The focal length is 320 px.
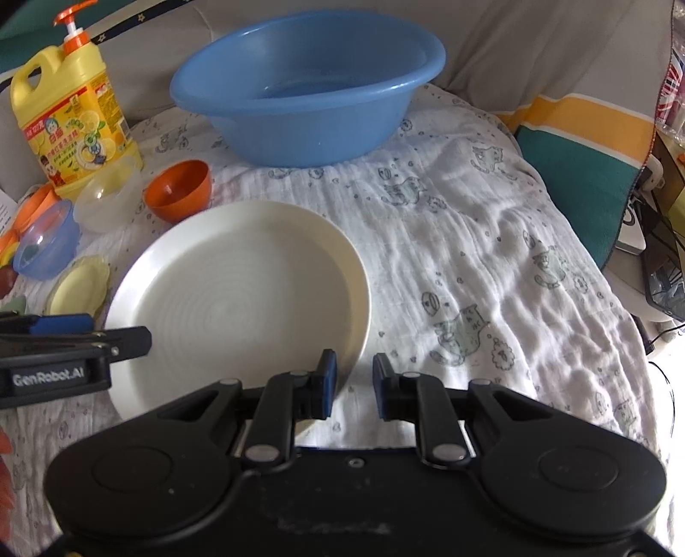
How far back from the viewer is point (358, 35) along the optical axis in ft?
1.02

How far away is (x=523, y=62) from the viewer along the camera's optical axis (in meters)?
0.31

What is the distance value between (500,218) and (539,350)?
0.11 meters

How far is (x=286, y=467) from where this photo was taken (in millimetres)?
52

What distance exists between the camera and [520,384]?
0.16 m

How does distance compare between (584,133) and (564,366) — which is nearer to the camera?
(564,366)

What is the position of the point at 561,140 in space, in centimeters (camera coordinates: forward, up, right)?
(29.0, 16.8, 24.4)

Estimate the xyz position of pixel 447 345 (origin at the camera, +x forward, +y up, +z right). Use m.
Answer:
(0.176, -0.036, 0.054)

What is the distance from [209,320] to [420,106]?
0.33 m

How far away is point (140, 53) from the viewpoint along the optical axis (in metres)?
0.30

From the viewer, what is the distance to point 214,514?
3.8 centimetres

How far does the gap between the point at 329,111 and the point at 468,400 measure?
20.4 cm

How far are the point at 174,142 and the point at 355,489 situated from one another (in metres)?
0.43

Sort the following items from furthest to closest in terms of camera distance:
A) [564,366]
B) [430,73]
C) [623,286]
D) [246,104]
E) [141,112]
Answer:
[141,112] → [623,286] → [430,73] → [246,104] → [564,366]

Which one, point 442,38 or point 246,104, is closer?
point 246,104

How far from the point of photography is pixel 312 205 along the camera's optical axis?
253mm

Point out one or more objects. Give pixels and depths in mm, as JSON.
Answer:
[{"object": "blue basin", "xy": [308, 86], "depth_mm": 368}, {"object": "cloth", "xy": [492, 257], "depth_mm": 210}]

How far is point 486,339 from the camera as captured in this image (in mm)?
176
